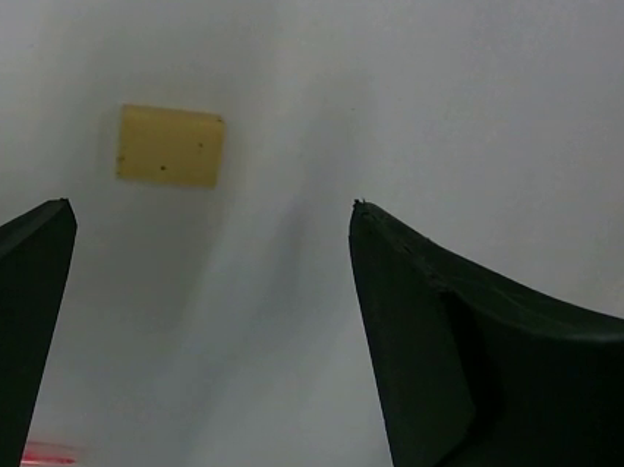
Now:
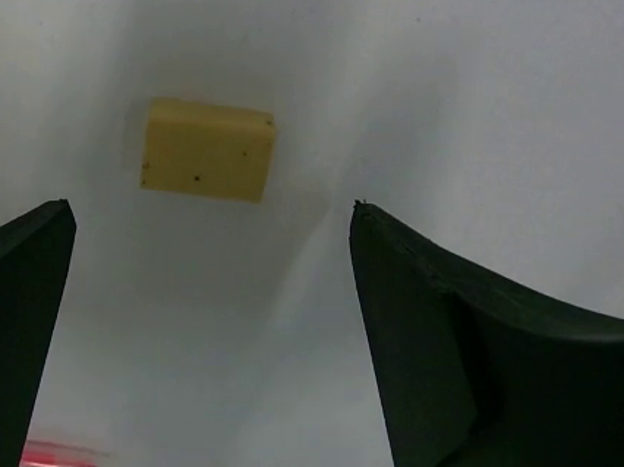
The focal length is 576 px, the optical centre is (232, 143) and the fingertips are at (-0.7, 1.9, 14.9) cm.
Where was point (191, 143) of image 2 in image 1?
[157, 137]
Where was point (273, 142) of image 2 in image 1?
[223, 137]
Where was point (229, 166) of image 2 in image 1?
[188, 156]
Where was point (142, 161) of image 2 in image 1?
[117, 155]
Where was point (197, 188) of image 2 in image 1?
[163, 176]
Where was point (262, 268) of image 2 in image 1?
[220, 252]
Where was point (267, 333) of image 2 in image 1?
[226, 317]
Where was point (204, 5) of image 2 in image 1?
[163, 29]
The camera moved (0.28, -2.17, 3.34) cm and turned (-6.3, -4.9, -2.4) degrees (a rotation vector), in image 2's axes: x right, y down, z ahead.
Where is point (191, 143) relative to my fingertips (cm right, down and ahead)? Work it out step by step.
Same point in image 1: (157, 137)
Lens distortion: small
With the camera's turn undone = (157, 137) rotated by (6.3, 4.9, 2.4) degrees = (208, 71)
Parallax in y = 71 - 143 = -72 px
Pixels from centre = 71 - 143 = -72 px
Depth = (focal length * move down - pixels from centre * move ahead) / parallax = (576 * (-2.17) - (-72) * 3.34) / (-72) = (-1249.92 - (-240.48)) / (-72) = -1009.44 / (-72) = 14.0 cm
Right of the camera = (x - centre x) * depth / focal length = (191 - 232) * 14.0 / 576 = -1.0 cm
Down from the camera = (y - centre y) * depth / focal length = (143 - 143) * 14.0 / 576 = 0.0 cm
From the fingertips = (right, down, depth) - fingertips = (-1.0, 0.0, 14.0) - (-0.7, 1.9, 14.9) = (-0.3, -1.9, -0.9) cm
Would the fingertips close on that exact spot? no
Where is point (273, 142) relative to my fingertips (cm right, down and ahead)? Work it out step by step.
Same point in image 1: (223, 137)
Lens distortion: small
With the camera's turn undone = (223, 137) rotated by (6.3, 4.9, 2.4) degrees = (274, 74)
Parallax in y = 74 - 142 = -68 px
Pixels from centre = 74 - 143 = -69 px
Depth = (focal length * move down - pixels from centre * move ahead) / parallax = (576 * (-2.17) - (-69) * 3.34) / (-68) = (-1249.92 - (-230.46)) / (-68) = -1019.46 / (-68) = 15.0 cm
Right of the camera = (x - centre x) * depth / focal length = (273 - 232) * 15.0 / 576 = 1.1 cm
Down from the camera = (y - centre y) * depth / focal length = (142 - 143) * 15.0 / 576 = 0.0 cm
From the fingertips = (right, down, depth) - fingertips = (1.1, 0.0, 15.0) - (-0.7, 1.9, 14.9) = (1.8, -1.9, 0.1) cm
Would the fingertips close on that exact spot? maybe
